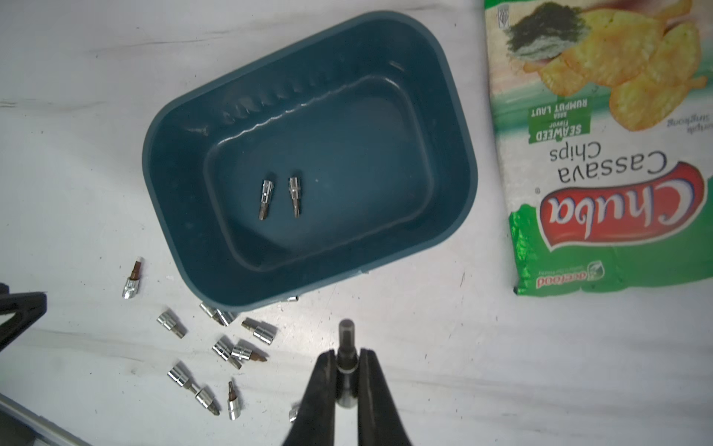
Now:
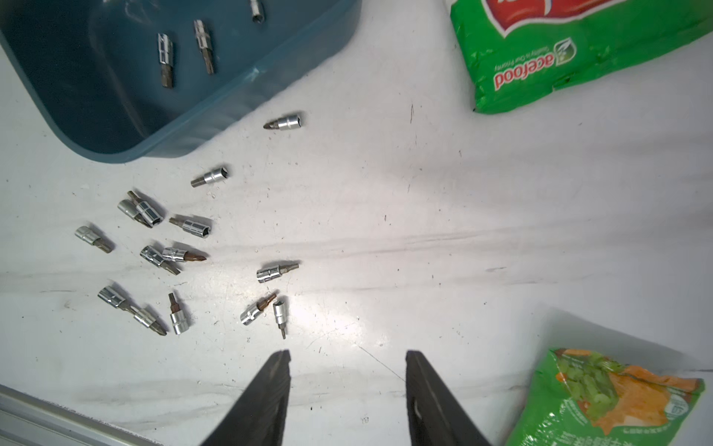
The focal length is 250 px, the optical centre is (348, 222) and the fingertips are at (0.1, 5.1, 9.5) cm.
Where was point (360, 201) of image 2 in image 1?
[407, 338]
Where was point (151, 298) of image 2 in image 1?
[210, 380]
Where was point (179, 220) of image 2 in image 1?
[250, 325]
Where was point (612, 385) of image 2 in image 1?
out of view
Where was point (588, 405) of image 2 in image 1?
out of view
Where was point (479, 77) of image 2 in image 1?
[524, 273]
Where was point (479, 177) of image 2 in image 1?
[508, 340]
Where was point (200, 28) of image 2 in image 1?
[295, 184]
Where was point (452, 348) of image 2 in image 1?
out of view
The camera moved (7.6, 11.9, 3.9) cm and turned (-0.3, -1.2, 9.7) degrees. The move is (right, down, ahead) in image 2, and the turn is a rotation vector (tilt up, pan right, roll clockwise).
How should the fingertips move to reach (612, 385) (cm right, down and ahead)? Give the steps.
Same point in image 1: out of view, so can't triangulate
Depth by eye ~ 19.5 cm
Right of the camera ~ 20.7 cm
Down from the camera ~ 11.9 cm
Offset = (right, down, depth) - fingertips = (20.7, 11.9, 19.5) - (0.1, 5.1, 9.5) = (20.6, 6.8, 10.0) cm
Would the fingertips close on that exact spot? no
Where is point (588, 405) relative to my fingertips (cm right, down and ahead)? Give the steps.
Same point in image 1: out of view, so can't triangulate
Depth by eye ~ 19.4 cm
Right of the camera ~ 18.7 cm
Down from the camera ~ 13.3 cm
Offset = (right, down, depth) - fingertips = (18.7, 13.3, 19.4) - (0.1, 5.1, 9.5) = (18.6, 8.2, 9.9) cm
Would the fingertips close on that exact spot? no
